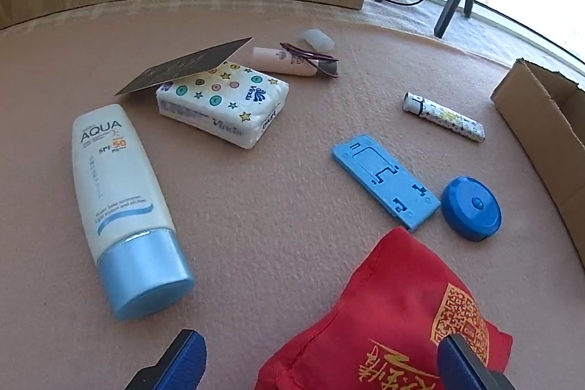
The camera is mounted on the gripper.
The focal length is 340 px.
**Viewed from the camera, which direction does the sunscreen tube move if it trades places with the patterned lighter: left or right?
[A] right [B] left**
[A]

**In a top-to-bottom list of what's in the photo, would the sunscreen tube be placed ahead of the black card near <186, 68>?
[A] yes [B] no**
[B]

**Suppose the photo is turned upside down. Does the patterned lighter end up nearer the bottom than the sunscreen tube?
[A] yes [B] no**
[A]

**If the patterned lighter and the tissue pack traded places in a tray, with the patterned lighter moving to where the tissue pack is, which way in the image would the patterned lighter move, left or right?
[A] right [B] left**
[B]

